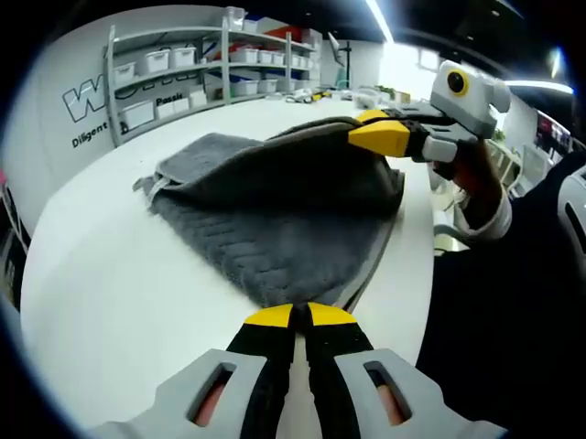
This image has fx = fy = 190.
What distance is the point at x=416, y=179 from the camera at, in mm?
284
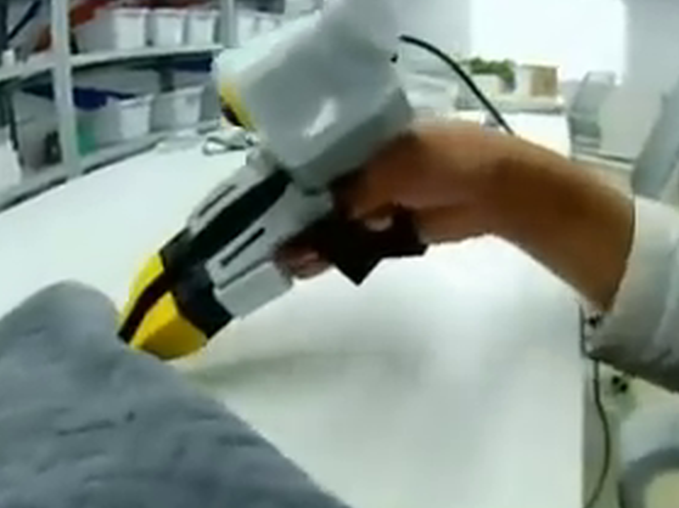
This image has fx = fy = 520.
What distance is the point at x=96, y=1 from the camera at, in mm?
3064
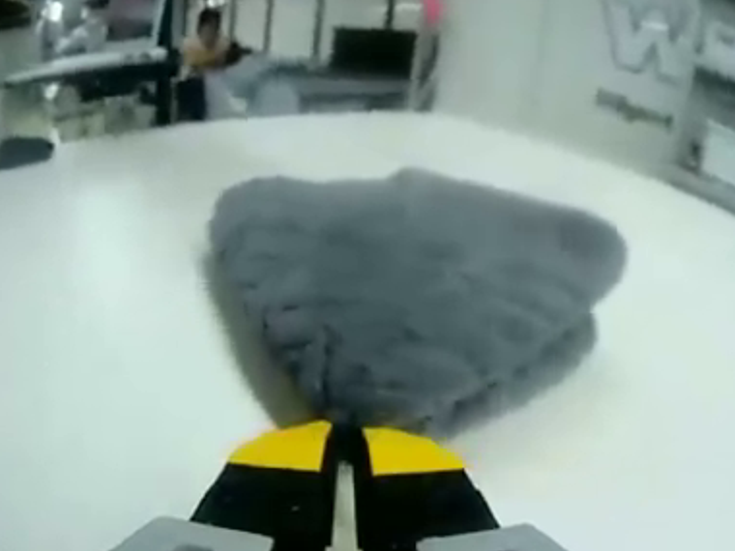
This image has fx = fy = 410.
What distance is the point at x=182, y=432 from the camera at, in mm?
140
